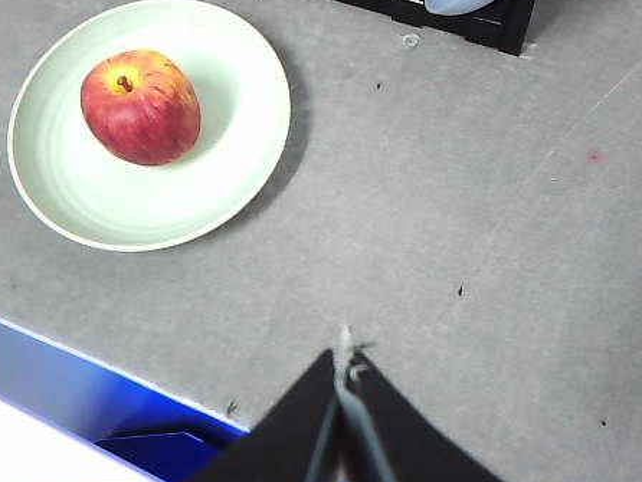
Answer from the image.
[request] depth of the apple located at x=141, y=107
A: 27.0 cm
B: 61.6 cm
C: 17.9 cm
D: 40.8 cm
[reply] D
[request] How far away from the viewer does the plate located at x=225, y=173 sit?
A: 45.7 cm
B: 25.4 cm
C: 14.2 cm
[reply] A
[request] The surface at x=200, y=315 is how far from the camera?
A: 43.0 cm
B: 62.7 cm
[reply] A
[request] camera-to-surface at x=114, y=182 minus camera-to-surface at x=563, y=474?
A: 18.1 cm
B: 9.3 cm
[reply] B
[request] How much distance separates the camera from the surface at x=56, y=111?
A: 167.8 cm
B: 89.7 cm
C: 313.9 cm
D: 48.0 cm
[reply] D
[request] Checking: how far is the surface at x=346, y=256 from my camera right now?
A: 43.3 cm
B: 87.2 cm
[reply] A
[request] Range to the surface at x=209, y=232?
A: 45.0 cm
B: 10.8 cm
C: 22.0 cm
[reply] A
